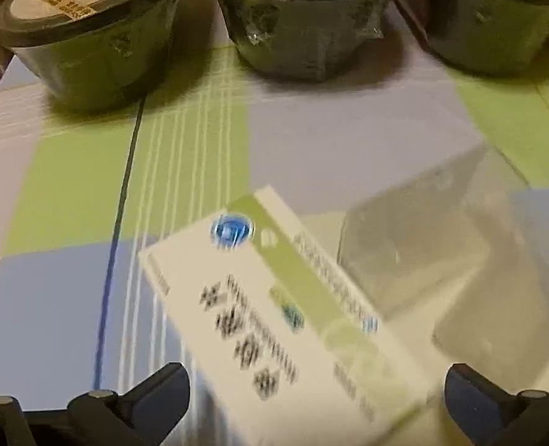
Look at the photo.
[INFO] farther-by the spot at 199,22 vs the spot at 304,230: 0.127 metres
[INFO] farther-by the spot at 335,110 vs the spot at 28,327: 0.078 metres
[INFO] the spot at 161,325 camera distance: 0.195 metres
